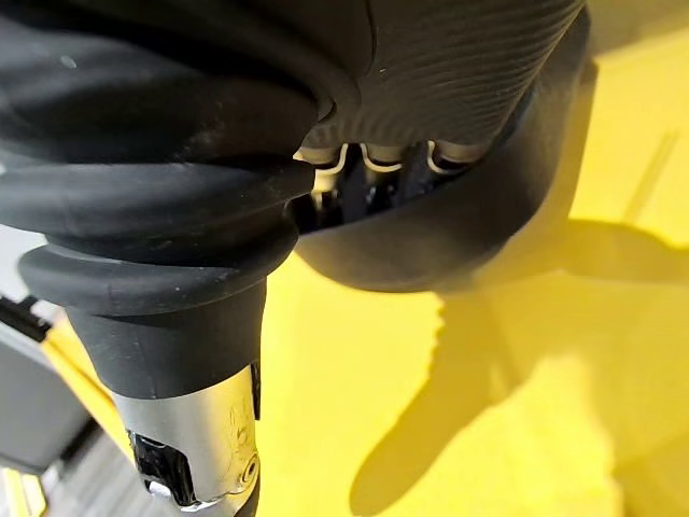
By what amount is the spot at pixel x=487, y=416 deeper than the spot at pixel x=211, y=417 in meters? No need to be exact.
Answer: 0.05
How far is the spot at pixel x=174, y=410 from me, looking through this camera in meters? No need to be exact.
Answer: 0.06
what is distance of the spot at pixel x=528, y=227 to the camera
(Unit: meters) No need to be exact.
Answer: 0.15
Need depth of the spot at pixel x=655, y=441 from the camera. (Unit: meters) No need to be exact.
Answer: 0.09
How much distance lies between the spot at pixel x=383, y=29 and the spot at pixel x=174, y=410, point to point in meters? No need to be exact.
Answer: 0.08
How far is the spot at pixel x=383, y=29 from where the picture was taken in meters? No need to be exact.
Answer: 0.05
